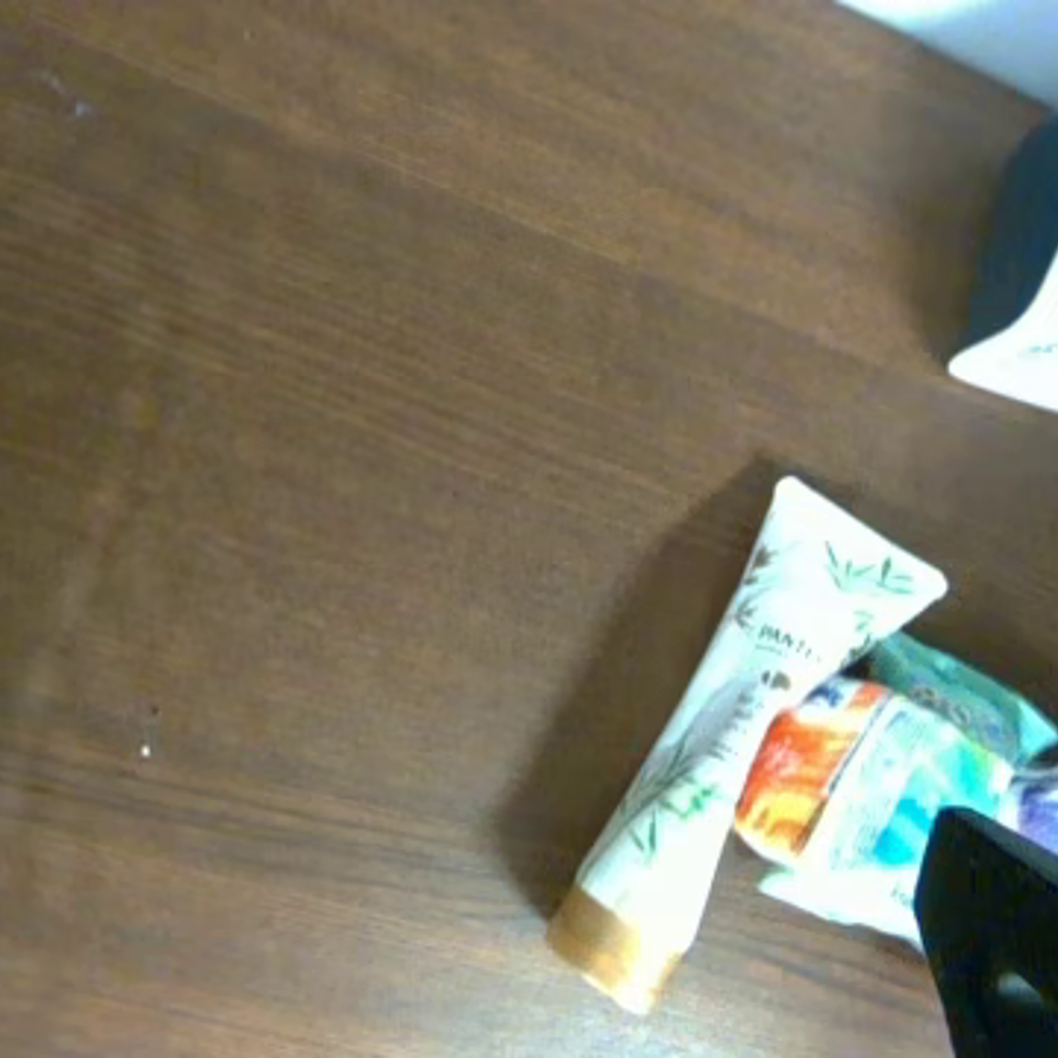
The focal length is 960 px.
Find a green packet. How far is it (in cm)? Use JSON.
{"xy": [997, 718], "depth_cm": 38.8}
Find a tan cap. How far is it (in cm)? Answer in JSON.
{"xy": [624, 965], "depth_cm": 35.6}
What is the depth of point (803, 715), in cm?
37.3
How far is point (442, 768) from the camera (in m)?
0.384
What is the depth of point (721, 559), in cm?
41.0
